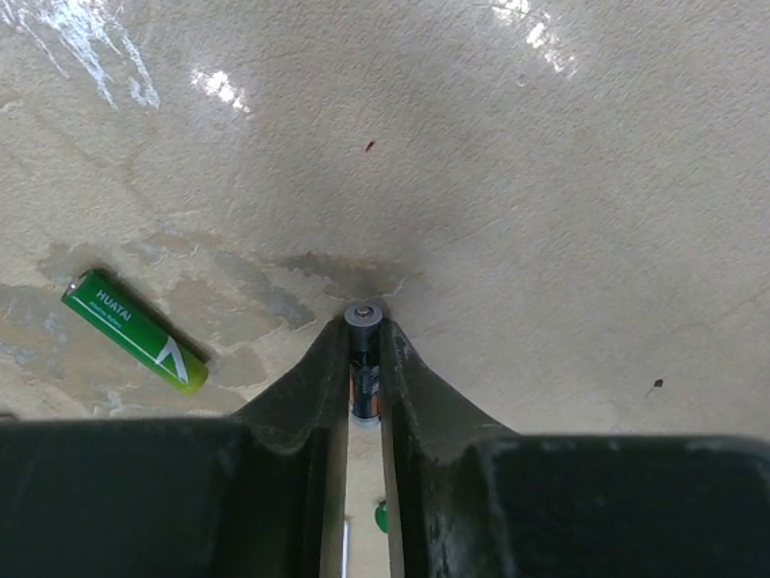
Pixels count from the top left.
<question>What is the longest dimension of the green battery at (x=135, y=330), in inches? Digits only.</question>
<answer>1.7</answer>
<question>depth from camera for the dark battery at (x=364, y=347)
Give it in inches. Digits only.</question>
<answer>5.5</answer>
